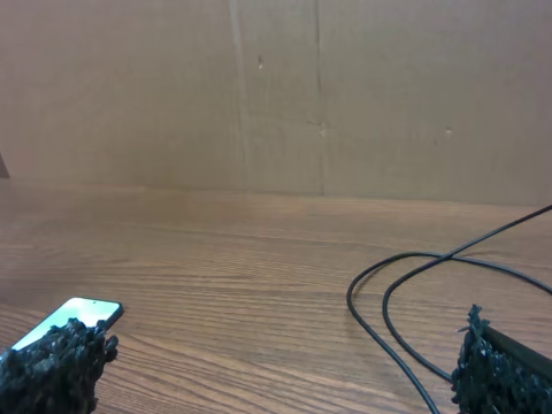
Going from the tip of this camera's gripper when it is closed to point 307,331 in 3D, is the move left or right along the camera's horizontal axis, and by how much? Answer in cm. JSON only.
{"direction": "right", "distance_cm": 2.9}

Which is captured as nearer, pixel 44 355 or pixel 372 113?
pixel 44 355

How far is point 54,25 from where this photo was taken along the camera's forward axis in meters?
0.73

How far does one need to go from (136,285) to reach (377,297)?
0.946 feet

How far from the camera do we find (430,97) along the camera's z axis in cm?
54.1

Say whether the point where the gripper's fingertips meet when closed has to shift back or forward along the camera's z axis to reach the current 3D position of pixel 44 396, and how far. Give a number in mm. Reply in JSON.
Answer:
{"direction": "back", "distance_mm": 19}

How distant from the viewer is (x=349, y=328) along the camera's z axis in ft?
1.18

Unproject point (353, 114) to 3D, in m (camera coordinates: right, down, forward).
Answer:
(0.124, -0.148, 0.591)

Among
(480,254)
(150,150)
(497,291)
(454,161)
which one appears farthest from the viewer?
(150,150)

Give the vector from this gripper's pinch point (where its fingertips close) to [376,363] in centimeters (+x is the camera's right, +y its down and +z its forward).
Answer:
(8.5, 10.1, 22.3)

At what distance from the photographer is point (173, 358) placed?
0.35 meters

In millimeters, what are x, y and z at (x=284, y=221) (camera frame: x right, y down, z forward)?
(14, 22, 582)

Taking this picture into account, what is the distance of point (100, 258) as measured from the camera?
1.759ft

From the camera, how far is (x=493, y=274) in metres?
0.41

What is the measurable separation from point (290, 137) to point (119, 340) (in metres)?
0.41

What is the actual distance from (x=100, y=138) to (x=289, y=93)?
0.43 meters

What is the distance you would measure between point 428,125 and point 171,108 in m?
0.46

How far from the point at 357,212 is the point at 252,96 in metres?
0.27

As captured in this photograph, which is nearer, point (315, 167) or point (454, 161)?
point (454, 161)

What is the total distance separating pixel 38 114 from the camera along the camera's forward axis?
83.1cm

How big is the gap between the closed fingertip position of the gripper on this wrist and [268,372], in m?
0.25

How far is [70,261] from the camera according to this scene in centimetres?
53.4

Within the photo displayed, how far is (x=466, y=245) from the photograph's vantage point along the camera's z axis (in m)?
0.46

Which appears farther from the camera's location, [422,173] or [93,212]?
[93,212]

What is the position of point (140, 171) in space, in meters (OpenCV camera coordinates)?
(-0.284, -0.074, 0.791)

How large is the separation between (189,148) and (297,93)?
24.4 centimetres

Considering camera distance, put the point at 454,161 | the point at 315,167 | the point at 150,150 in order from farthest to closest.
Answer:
the point at 150,150, the point at 315,167, the point at 454,161
